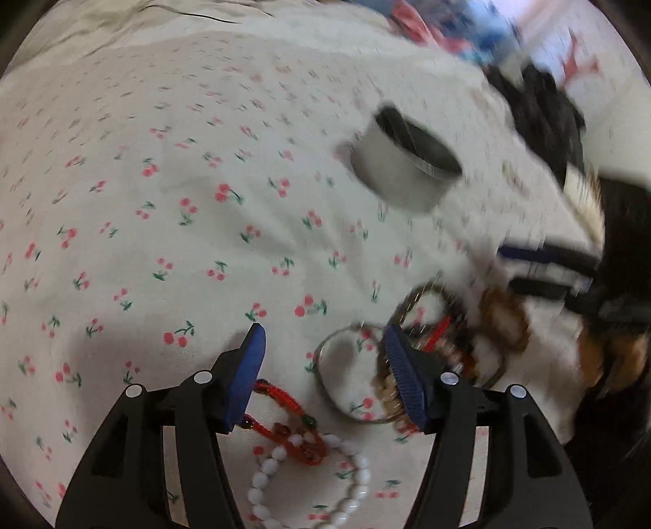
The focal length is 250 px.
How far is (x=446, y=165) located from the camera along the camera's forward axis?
21.9 cm

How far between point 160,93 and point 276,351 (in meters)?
0.264

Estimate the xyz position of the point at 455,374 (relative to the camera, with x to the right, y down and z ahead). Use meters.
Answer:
(0.046, 0.038, 0.073)

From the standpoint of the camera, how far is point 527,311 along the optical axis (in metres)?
0.209

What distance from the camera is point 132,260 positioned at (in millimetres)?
112

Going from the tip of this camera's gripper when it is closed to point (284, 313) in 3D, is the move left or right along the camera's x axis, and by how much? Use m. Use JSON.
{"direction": "left", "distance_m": 0.021}

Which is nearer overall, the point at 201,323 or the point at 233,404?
the point at 233,404

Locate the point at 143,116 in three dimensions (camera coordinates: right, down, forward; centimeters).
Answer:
(-15.2, -12.6, 14.2)

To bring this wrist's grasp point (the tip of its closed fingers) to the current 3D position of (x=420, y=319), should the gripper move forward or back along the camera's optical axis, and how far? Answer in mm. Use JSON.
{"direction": "forward", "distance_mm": 31}

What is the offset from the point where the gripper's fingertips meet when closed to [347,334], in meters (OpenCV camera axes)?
(0.014, 0.005, 0.012)

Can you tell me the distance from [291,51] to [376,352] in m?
0.448

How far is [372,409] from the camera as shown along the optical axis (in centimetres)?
12.9

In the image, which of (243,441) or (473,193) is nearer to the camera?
(243,441)

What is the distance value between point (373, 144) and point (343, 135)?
0.061 metres

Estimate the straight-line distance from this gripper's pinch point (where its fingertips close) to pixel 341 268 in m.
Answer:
0.042

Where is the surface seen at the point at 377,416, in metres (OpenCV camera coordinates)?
(0.032, 0.088, 0.127)

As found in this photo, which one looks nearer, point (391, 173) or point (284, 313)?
point (284, 313)

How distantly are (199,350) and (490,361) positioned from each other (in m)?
0.216

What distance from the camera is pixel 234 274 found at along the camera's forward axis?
5.27 inches

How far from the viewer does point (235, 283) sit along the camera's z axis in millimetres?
132

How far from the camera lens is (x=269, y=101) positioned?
0.707 ft

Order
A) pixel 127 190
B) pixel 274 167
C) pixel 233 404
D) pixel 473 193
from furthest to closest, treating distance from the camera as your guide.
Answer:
pixel 473 193, pixel 274 167, pixel 127 190, pixel 233 404

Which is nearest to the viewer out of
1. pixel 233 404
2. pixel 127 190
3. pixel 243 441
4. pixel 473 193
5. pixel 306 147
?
pixel 233 404

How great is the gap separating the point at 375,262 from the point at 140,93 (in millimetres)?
285

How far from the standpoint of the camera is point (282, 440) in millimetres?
104

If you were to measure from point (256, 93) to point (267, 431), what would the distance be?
0.290 metres

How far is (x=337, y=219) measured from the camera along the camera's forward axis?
16.7 centimetres
